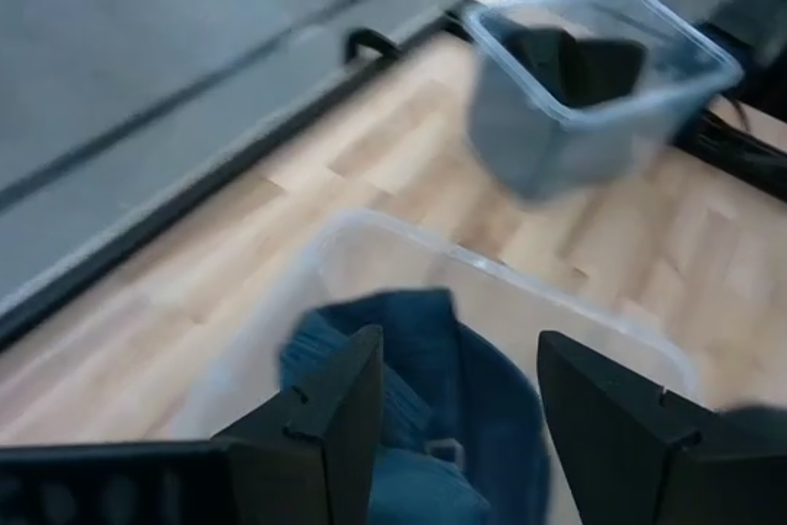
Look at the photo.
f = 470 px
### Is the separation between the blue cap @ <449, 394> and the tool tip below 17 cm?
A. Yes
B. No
B. No

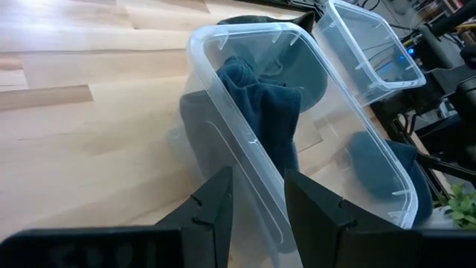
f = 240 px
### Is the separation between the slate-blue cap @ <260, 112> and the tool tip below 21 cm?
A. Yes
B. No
A. Yes

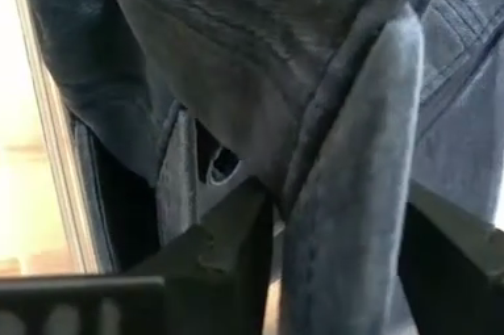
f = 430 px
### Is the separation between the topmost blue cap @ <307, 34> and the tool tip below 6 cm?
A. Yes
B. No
A. Yes

